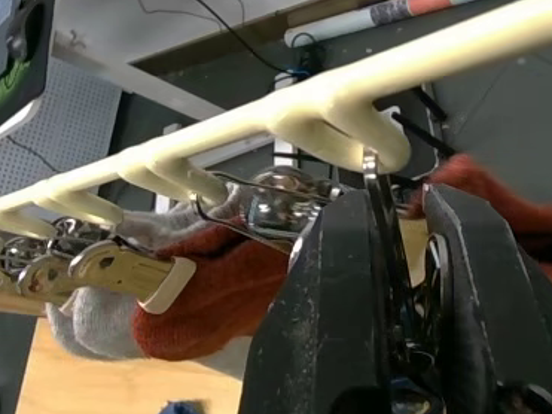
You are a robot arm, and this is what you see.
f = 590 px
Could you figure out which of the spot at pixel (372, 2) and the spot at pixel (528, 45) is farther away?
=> the spot at pixel (372, 2)
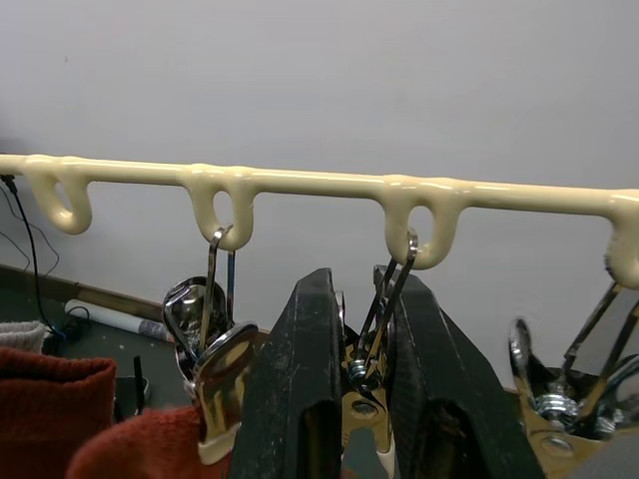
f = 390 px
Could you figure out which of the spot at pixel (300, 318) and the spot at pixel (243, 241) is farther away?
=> the spot at pixel (243, 241)
